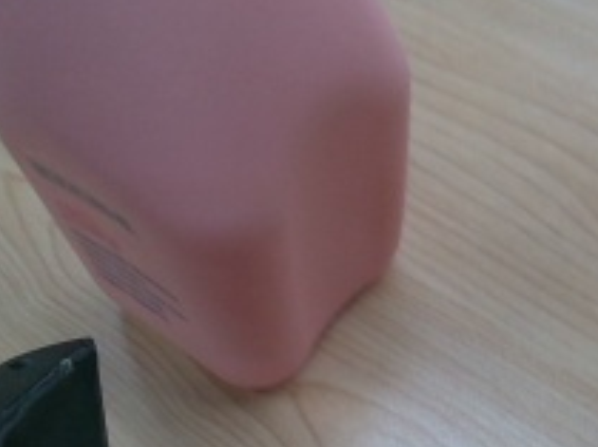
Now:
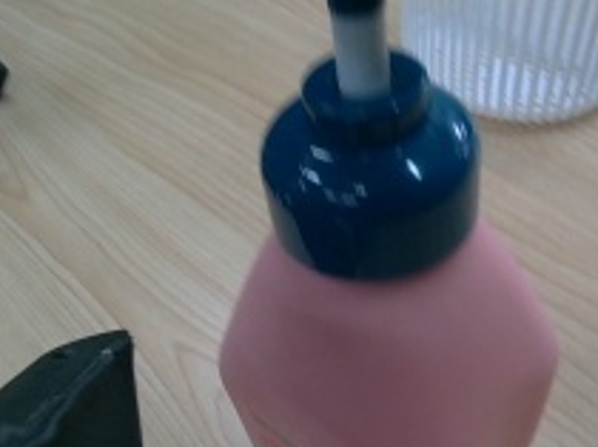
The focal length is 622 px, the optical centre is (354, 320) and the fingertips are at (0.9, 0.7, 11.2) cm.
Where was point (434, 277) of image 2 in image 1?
out of view
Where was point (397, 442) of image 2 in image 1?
[184, 139]
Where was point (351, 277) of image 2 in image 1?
out of view
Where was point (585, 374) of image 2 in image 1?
[469, 175]
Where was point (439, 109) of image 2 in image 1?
out of view
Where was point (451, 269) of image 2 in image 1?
out of view
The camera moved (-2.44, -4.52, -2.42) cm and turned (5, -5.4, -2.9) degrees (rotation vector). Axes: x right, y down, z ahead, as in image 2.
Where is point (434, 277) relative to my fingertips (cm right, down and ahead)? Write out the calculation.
Match in image 1: out of view, so can't triangulate
Depth by eye: about 10.9 cm
Right of the camera = (x - centre x) * depth / focal length = (434 - 354) * 10.9 / 622 = 1.4 cm
Down from the camera = (y - centre y) * depth / focal length = (277 - 320) * 10.9 / 622 = -0.8 cm
Offset = (right, down, depth) - fingertips = (1.4, -0.8, 10.9) - (0.9, 0.7, 11.2) = (0.5, -1.5, -0.3) cm
Between the fingers? maybe
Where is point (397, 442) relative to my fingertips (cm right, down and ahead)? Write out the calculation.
Match in image 1: (184, 139)
Lens distortion: small
Corrected for the turn = (184, 139) rotated by (-5, 5.4, 2.9) degrees = (256, 193)
Shift in y = 193 - 442 = -249 px
Pixels from centre = 193 - 320 = -127 px
Depth = (focal length * move down - pixels from centre * move ahead) / shift = (622 * (-4.52) - (-127) * (-2.42)) / (-249) = (-2811.44 - 307.34) / (-249) = -3118.78 / (-249) = 12.5 cm
Right of the camera = (x - centre x) * depth / focal length = (397 - 354) * 12.5 / 622 = 0.9 cm
Down from the camera = (y - centre y) * depth / focal length = (442 - 320) * 12.5 / 622 = 2.5 cm
Offset = (right, down, depth) - fingertips = (0.9, 2.5, 12.5) - (0.9, 0.7, 11.2) = (0.0, 1.8, 1.3) cm
Between the fingers? no
